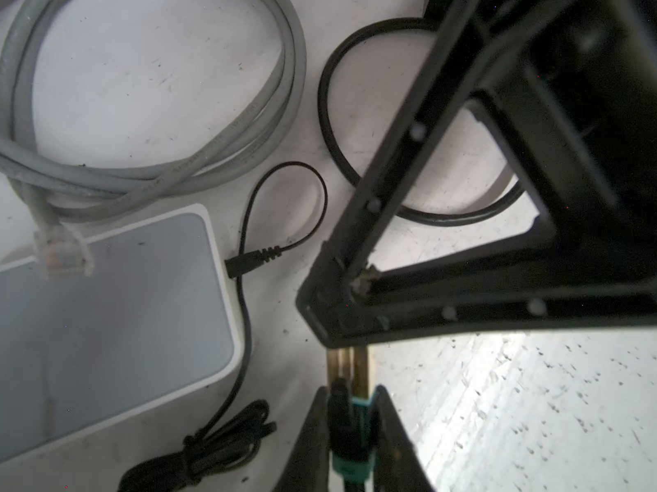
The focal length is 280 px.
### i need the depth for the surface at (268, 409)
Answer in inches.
5

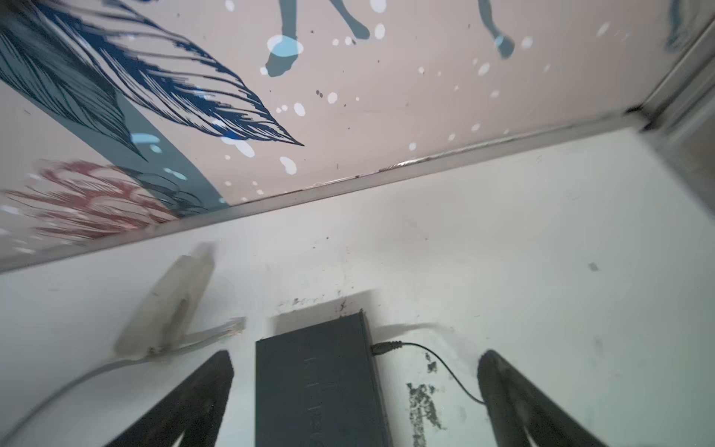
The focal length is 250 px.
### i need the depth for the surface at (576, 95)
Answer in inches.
11

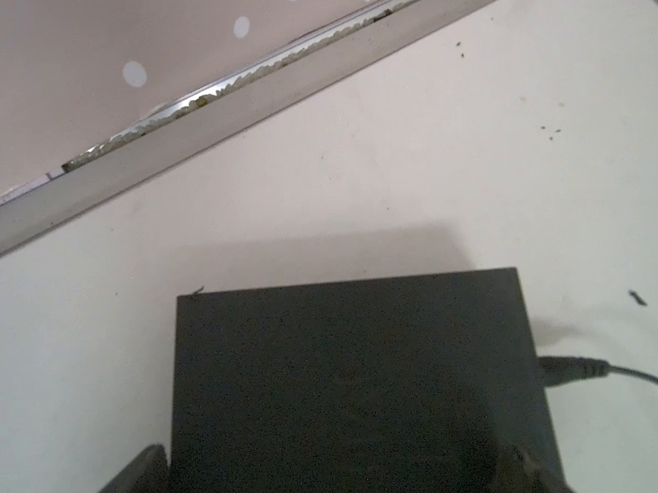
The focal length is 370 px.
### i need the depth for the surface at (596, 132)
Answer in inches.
6

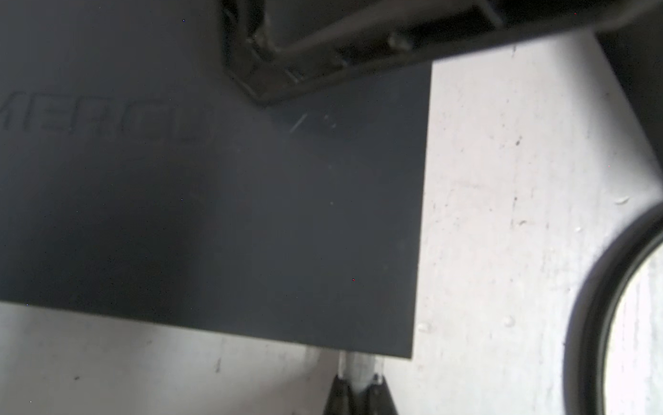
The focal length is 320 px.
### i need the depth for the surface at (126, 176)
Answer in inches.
4

